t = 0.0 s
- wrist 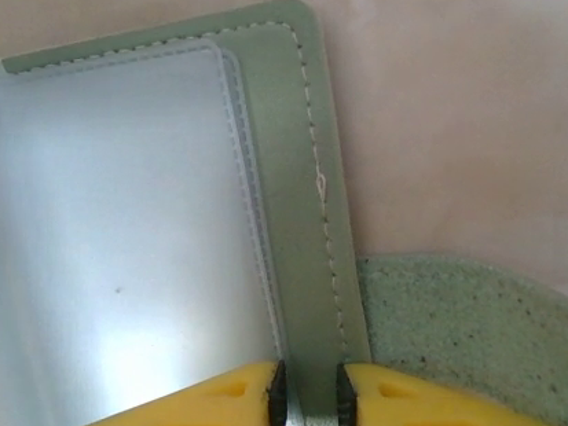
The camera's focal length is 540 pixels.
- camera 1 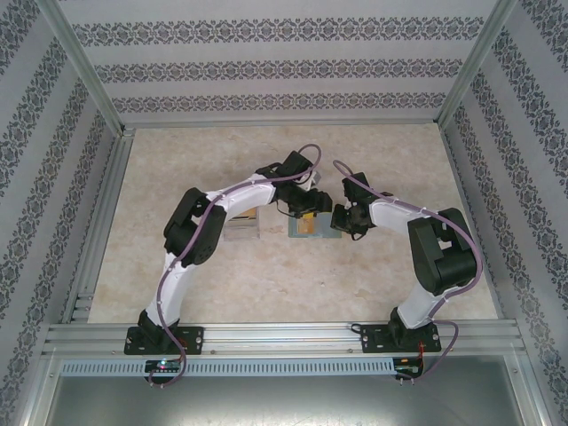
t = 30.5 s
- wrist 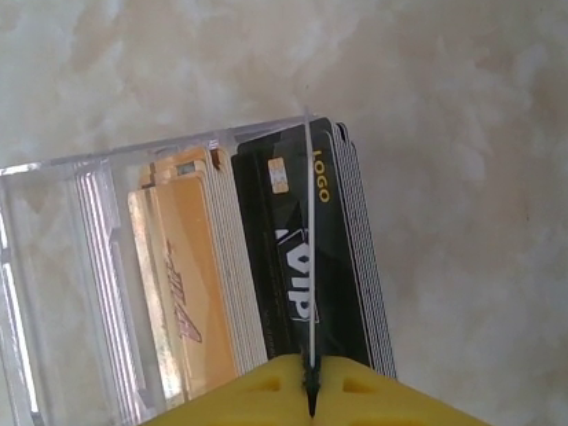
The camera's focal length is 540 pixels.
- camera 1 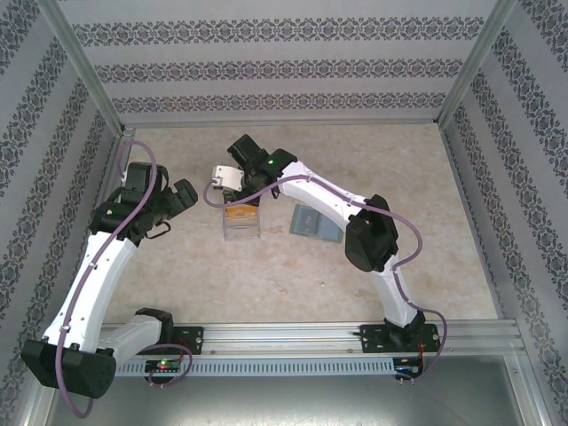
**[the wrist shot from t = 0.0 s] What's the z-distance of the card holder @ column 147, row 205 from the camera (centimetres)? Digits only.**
9.6

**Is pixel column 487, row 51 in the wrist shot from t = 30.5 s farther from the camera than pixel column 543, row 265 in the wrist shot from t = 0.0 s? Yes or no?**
yes

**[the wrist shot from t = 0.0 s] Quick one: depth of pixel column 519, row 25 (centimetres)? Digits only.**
7.2

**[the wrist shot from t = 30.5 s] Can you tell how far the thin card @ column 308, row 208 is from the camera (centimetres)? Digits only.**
16.0

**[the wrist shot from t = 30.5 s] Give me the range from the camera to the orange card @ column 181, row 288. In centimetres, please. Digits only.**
17.4

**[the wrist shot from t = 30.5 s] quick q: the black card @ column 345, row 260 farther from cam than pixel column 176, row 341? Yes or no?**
no

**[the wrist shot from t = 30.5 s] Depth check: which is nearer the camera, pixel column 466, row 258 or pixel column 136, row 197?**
pixel column 136, row 197

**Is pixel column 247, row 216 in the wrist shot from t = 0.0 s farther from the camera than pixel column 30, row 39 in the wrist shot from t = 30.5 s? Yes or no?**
no

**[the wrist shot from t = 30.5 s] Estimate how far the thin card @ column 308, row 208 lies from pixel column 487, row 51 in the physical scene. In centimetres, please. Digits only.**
14.9

